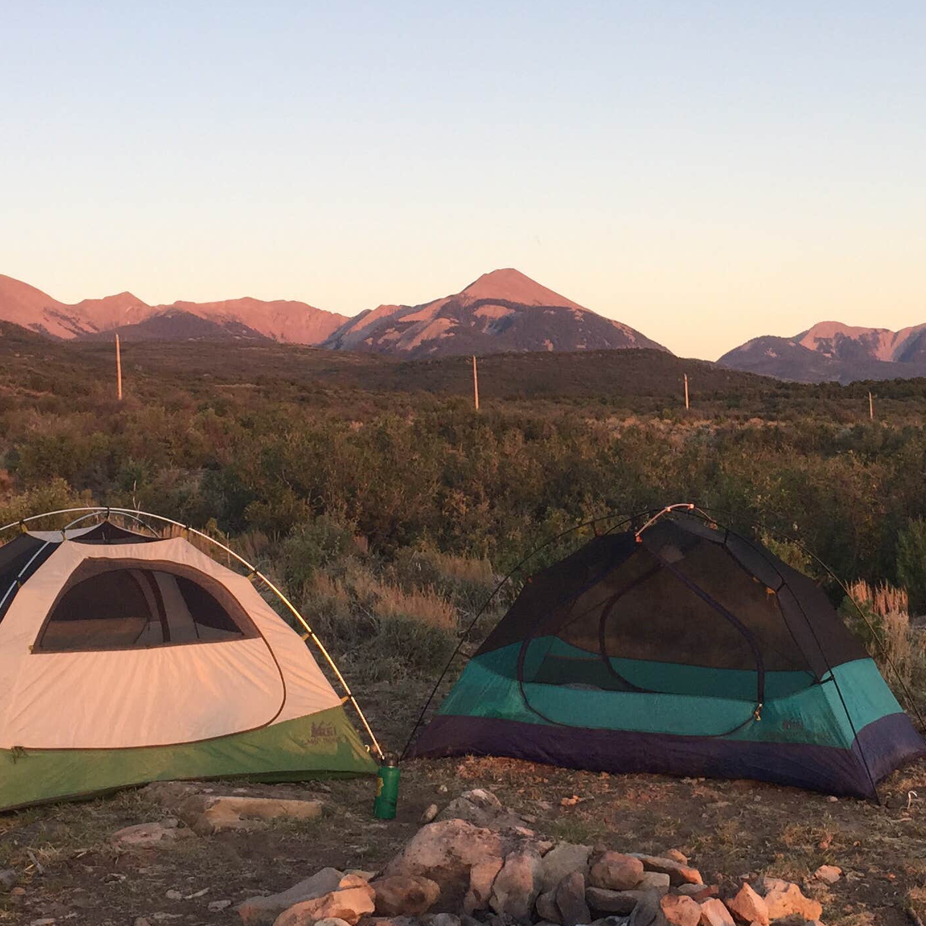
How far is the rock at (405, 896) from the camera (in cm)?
573.4
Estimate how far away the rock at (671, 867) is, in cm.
595.7
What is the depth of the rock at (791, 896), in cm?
569.9
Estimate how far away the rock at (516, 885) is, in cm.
574.6
